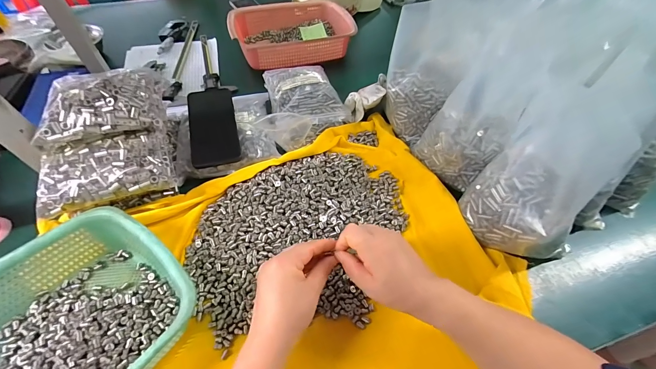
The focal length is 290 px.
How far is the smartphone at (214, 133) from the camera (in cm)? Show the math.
Edges: (206, 89), (217, 166)
True span across the line of sight: about 13.6 cm
Span in pixels = sqrt((217 - 206)^2 + (166 - 89)^2) = 78 px
Depth = focal length * true span / span in pixels = 290 * 13.6 / 78 = 50.6 cm
